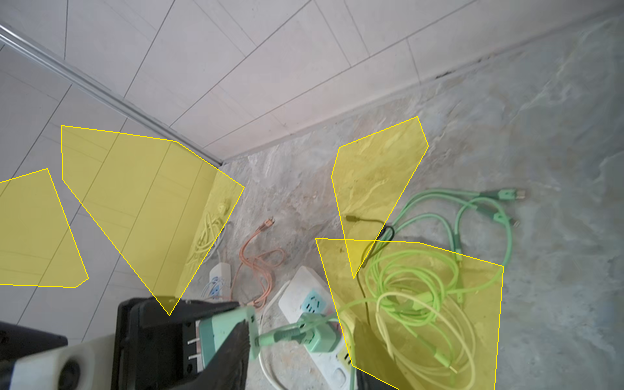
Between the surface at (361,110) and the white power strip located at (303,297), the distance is 36.8cm.
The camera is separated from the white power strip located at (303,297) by 34.8cm.
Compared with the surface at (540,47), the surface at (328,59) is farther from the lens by 12.6cm.
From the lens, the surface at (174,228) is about 78.5cm away.
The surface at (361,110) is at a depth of 46.1cm.
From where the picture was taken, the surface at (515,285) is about 22.2cm away.
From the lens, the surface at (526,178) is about 24.6cm away.
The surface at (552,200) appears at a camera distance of 22.8cm.
